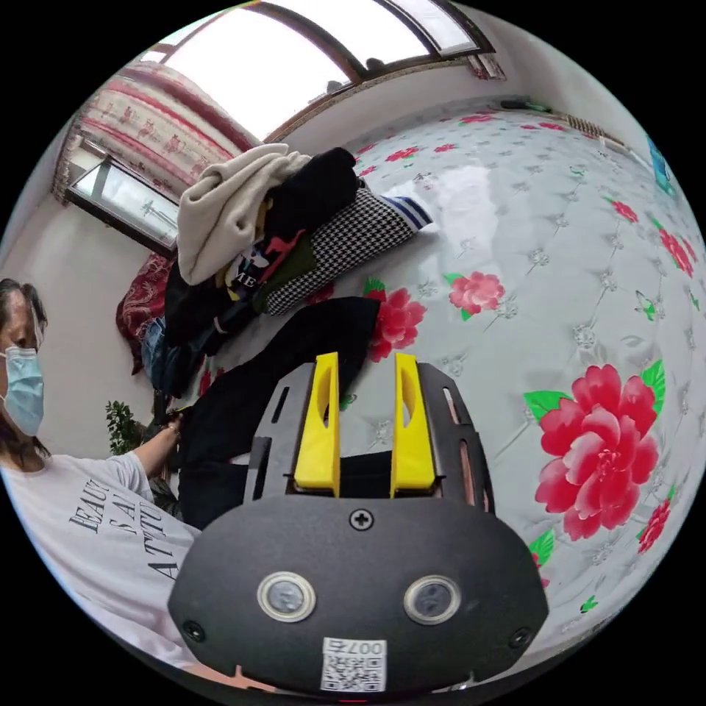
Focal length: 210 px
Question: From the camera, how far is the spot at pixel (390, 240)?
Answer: 31.5 cm

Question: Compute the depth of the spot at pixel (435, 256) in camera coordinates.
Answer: 29.1 cm

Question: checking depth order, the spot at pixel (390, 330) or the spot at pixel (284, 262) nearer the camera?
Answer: the spot at pixel (390, 330)

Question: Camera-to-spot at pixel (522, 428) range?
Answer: 16.1 cm

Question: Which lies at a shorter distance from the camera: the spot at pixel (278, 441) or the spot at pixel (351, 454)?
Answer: the spot at pixel (278, 441)

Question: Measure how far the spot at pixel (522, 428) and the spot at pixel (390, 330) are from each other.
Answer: 20.6 cm

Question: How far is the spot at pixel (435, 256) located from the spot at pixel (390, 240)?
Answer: 8.1 cm

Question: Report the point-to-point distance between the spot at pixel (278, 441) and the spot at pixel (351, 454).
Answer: 20.2 cm

